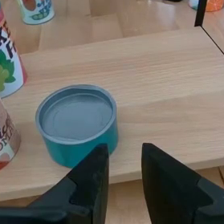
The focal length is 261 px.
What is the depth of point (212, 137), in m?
0.213
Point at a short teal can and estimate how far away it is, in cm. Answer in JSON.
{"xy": [77, 121], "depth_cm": 20.6}
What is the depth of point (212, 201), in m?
0.061
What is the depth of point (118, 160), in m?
0.207
